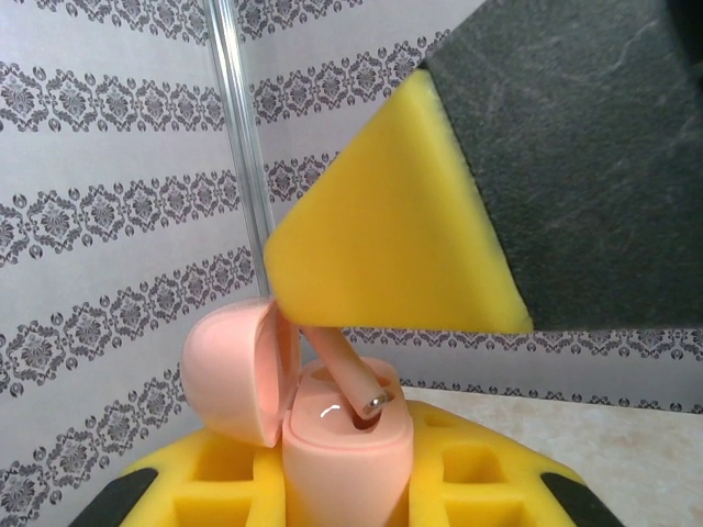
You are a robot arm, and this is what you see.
- Give me the range from the camera to the point at (314, 150).
A: 274.8 cm B: 140.1 cm C: 71.4 cm
- C
- depth of the point at (633, 340)
A: 31.0 cm B: 58.3 cm
- B
- Find the real distance, not the image one, between the point at (432, 357) and the point at (53, 154).
A: 60.2 cm B: 35.5 cm C: 20.9 cm D: 102.2 cm
- A
- For the point at (280, 27) and the point at (379, 416), which is farther from the camera?
A: the point at (379, 416) B: the point at (280, 27)
- B
- How much farther than the point at (53, 154) is the point at (432, 357) from the camera?
A: 23.6 cm B: 70.8 cm C: 40.9 cm
- A
